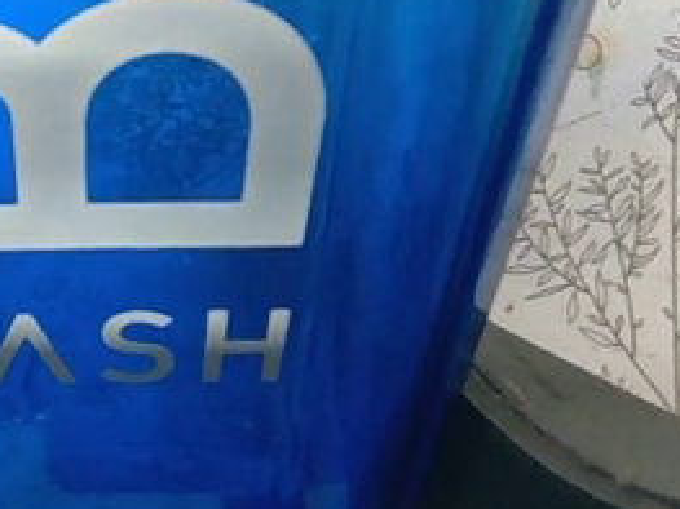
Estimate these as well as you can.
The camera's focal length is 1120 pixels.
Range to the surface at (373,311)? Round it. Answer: Roughly 8cm.
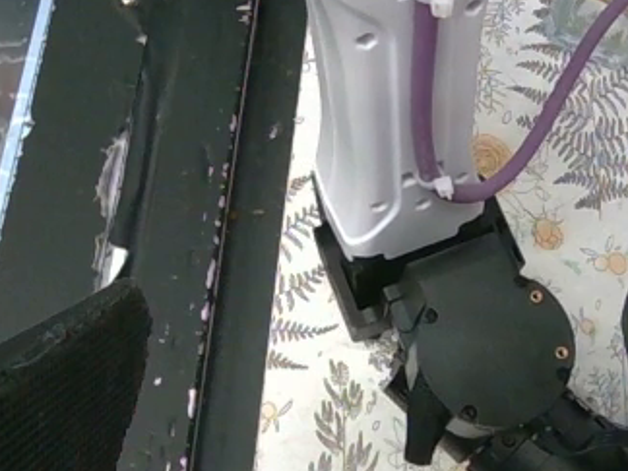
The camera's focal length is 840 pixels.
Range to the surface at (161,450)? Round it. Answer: Roughly 45cm.
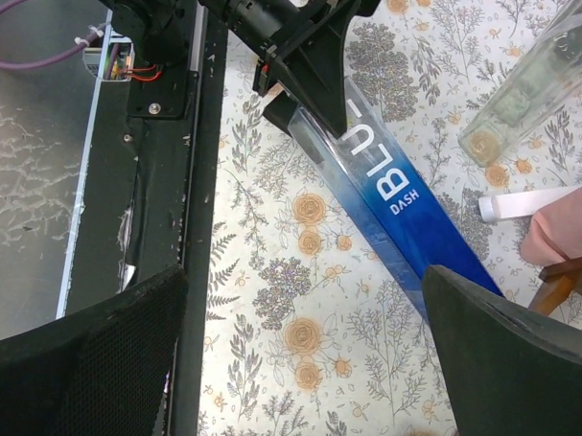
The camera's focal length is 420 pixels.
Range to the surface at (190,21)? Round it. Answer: Roughly 56cm.
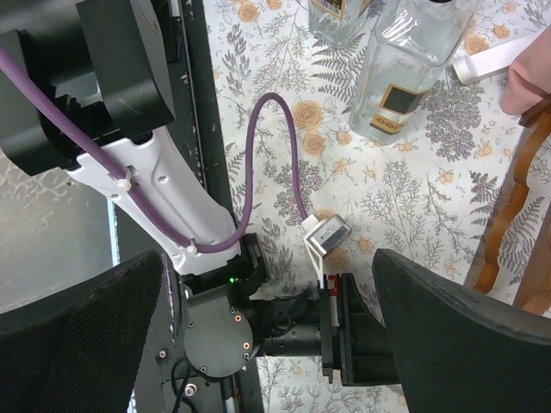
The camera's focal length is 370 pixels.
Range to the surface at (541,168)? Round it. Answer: Roughly 45cm.
